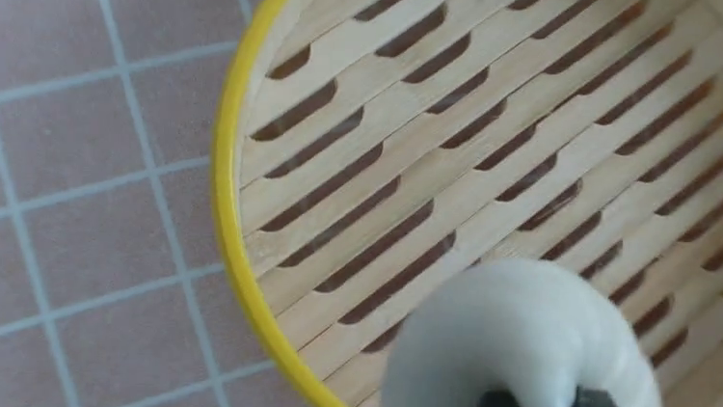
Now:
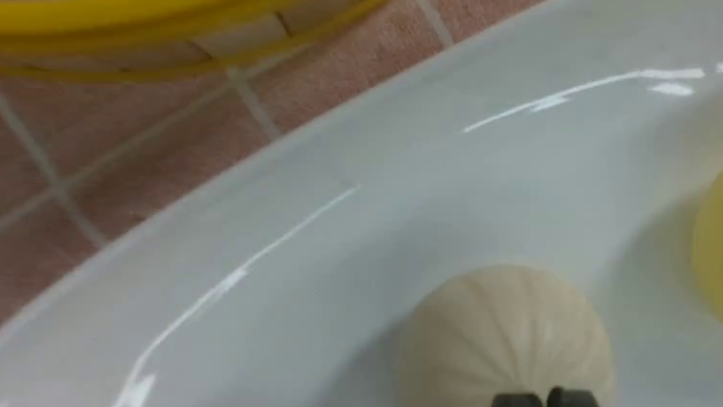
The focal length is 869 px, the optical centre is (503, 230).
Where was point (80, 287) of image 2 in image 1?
out of view
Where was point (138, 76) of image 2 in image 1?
out of view
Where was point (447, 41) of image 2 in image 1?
out of view
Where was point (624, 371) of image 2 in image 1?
out of view
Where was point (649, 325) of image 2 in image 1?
out of view
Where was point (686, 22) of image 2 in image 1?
out of view
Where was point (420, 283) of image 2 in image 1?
out of view
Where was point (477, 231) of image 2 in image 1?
out of view
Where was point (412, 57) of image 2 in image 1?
out of view
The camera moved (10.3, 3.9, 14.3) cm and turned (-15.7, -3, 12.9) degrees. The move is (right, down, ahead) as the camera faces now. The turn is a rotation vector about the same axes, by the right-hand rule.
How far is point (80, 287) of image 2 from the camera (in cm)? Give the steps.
In image 1: out of view, so can't triangulate
Depth by eye ≈ 18.8 cm
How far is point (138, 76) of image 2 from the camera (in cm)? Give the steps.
In image 1: out of view, so can't triangulate
Depth by eye ≈ 19.5 cm
